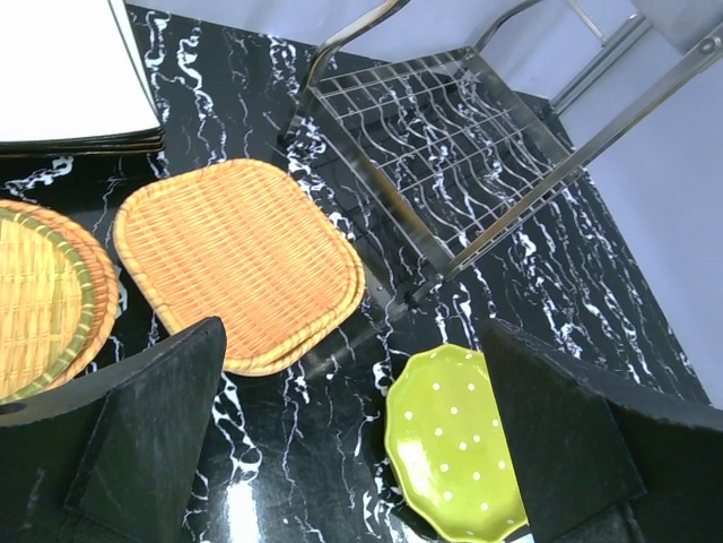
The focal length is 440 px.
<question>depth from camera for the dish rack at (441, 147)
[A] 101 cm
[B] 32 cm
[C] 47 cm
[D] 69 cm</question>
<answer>D</answer>
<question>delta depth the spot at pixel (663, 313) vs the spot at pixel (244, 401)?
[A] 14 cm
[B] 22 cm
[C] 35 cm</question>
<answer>C</answer>
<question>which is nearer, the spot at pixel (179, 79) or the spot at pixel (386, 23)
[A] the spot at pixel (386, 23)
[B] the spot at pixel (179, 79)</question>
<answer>B</answer>
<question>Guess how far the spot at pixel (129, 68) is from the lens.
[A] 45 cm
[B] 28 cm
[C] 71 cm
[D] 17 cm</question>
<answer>A</answer>
